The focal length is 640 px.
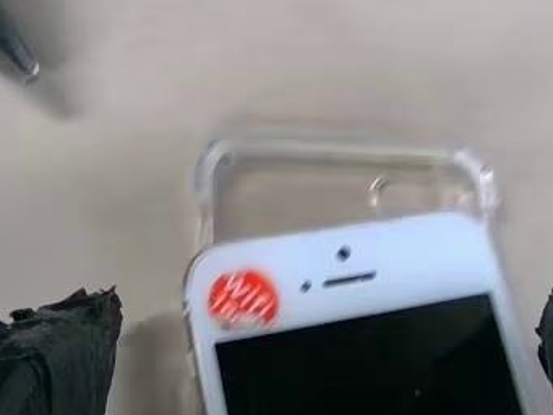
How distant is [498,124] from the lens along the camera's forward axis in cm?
14.3

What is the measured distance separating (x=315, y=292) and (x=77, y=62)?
0.216ft

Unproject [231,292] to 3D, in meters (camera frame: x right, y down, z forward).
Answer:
(-0.007, 0.014, 0.104)

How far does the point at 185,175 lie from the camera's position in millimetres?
125

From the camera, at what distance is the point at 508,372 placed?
110 mm

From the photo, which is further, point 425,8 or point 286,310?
point 425,8

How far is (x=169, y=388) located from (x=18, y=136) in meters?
0.055

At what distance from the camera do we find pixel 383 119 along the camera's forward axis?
0.453 ft

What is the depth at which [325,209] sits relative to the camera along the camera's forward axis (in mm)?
129

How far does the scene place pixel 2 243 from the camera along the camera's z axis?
0.112 metres

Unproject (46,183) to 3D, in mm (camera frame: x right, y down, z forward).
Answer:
(-43, -4, 118)

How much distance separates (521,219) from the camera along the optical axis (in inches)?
5.35

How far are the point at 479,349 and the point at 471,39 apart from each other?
0.074 metres

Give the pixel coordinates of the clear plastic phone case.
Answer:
(338, 180)

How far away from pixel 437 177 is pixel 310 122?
2.9 centimetres

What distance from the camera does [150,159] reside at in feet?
0.408

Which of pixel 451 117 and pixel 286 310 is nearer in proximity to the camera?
pixel 286 310
